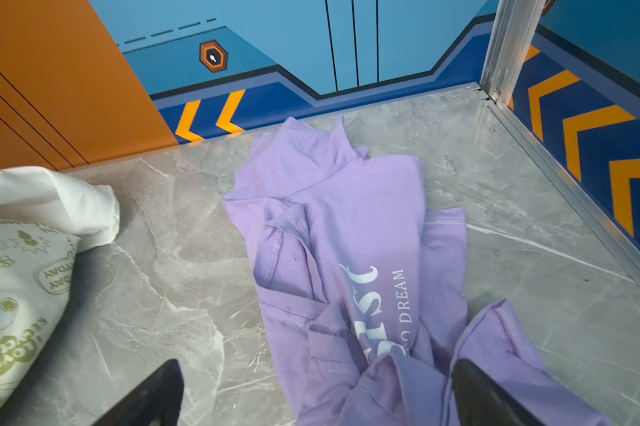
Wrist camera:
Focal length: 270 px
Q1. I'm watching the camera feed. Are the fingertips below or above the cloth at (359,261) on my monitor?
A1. Below.

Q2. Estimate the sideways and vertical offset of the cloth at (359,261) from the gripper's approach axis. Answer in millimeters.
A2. Right: 46 millimeters, down: 74 millimeters.

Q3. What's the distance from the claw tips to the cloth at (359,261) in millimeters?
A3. 187 millimeters.

